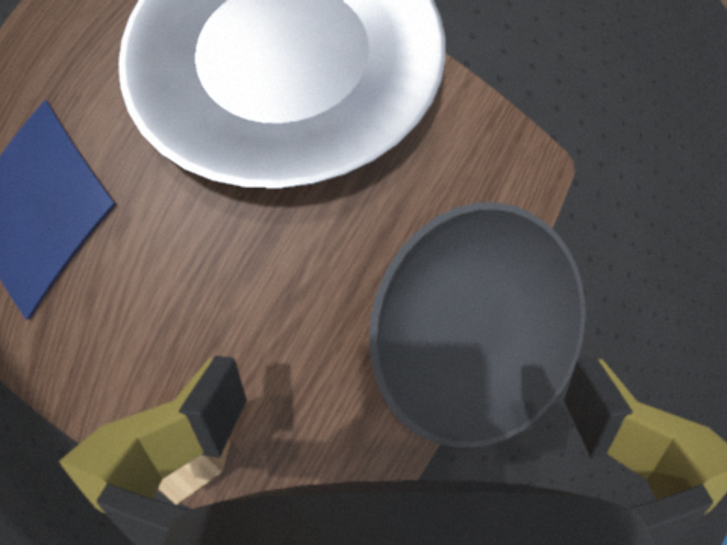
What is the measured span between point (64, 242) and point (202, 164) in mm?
81

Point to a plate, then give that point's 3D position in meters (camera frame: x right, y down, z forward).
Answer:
(279, 82), at (-0.040, -0.086, 0.151)

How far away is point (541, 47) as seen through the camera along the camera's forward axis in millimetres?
186

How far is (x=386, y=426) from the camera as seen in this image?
0.171 metres

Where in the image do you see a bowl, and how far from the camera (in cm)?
[477,324], 17.5 cm

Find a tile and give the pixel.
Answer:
(37, 208)

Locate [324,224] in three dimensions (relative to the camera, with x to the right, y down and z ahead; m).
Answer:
(-0.017, -0.021, 0.162)

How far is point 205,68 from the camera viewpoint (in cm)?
14.4

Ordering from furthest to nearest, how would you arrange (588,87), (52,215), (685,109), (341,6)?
(685,109) → (588,87) → (341,6) → (52,215)

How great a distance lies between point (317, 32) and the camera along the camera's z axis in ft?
0.503

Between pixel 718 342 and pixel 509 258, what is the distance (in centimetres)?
29.9

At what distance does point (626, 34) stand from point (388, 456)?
1.160 feet

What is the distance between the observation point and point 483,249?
0.169 metres

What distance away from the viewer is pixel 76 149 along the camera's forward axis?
0.133 meters

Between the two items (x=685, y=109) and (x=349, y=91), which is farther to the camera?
(x=685, y=109)

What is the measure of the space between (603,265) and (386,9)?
195mm

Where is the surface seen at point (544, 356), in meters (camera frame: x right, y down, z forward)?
(0.091, 0.043, 0.168)

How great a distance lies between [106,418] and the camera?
143 mm

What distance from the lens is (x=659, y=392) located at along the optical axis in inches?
8.67

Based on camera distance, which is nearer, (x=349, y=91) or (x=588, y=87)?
(x=349, y=91)
